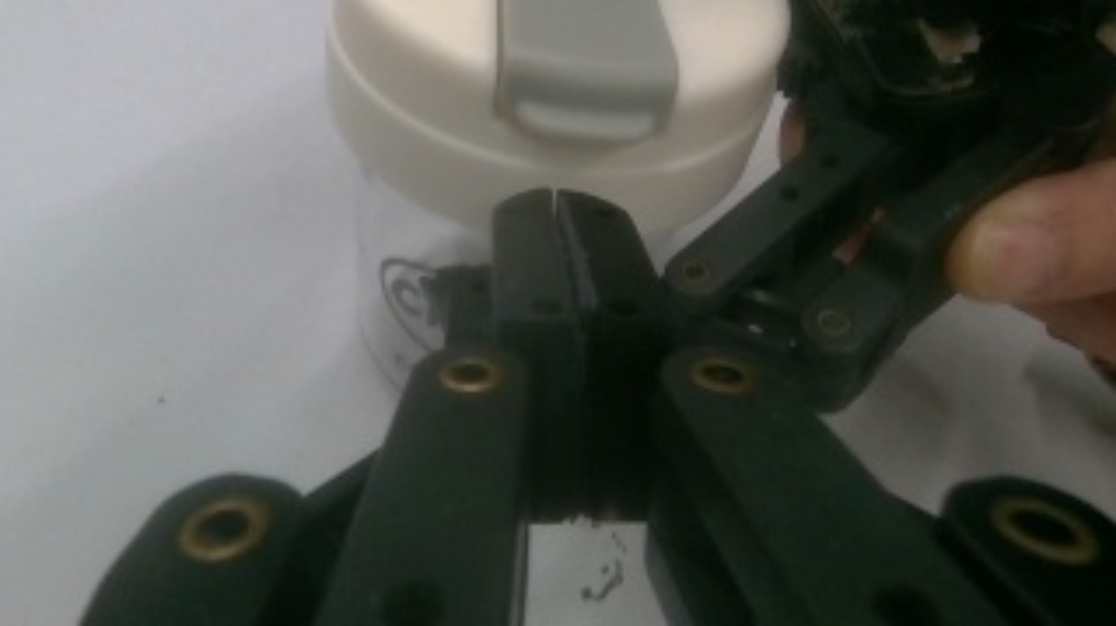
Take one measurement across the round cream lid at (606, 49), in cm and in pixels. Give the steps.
Actual span ≈ 7.2 cm
Endpoints: (329, 39), (777, 56)
Span in pixels = √((777 − 329)² + (56 − 39)²) = 448 px
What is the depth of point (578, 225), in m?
0.093
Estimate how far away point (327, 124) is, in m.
0.268
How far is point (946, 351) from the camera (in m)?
0.233
